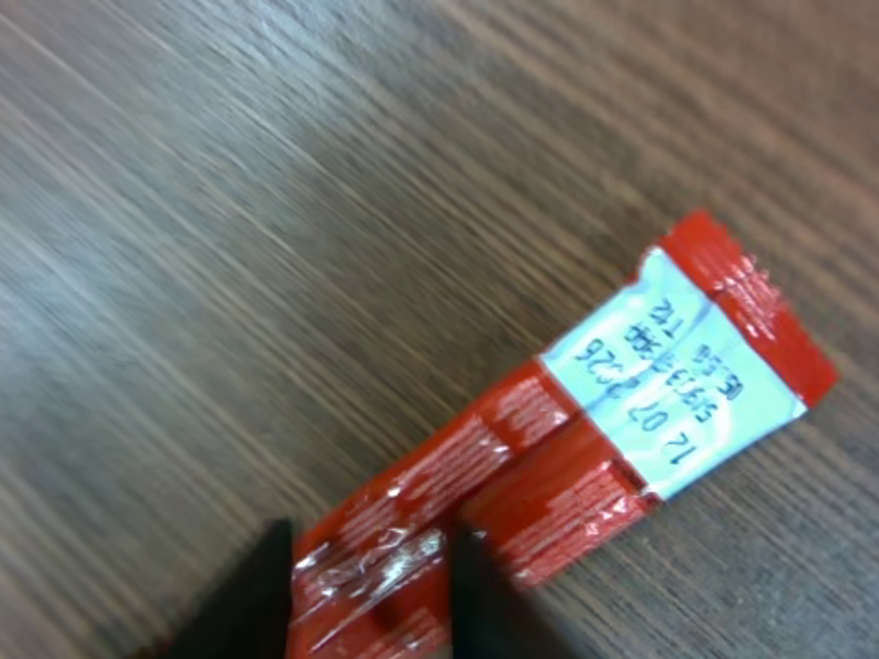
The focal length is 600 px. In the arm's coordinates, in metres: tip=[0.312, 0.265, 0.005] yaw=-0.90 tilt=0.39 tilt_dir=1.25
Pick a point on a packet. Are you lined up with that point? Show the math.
Packet: at (690, 368)
Going straight down, the gripper lands at: (367, 547)
Error right in the picture ~ 0.047 m
Error up in the picture ~ 0.030 m
Picture right, in the arm's axes = (cos(yaw), sin(yaw)) = (cos(-0.90), sin(-0.90)) = (0.622, -0.783)
Picture up, in the arm's axes = (-sin(yaw), cos(yaw)) = (0.783, 0.622)
Move = error right * picture right + error up * picture up = 0.047 * (0.622, -0.783) + 0.030 * (0.783, 0.622) = (0.053, -0.018) m
New position = tip + move = (0.312, 0.265) + (0.053, -0.018) = (0.365, 0.247) m
Distance to move = sqrt(0.053**2 + (-0.018)**2) = 0.056 m
Lined up (within 0.02 m)? 0.056 >= 0.02, so no
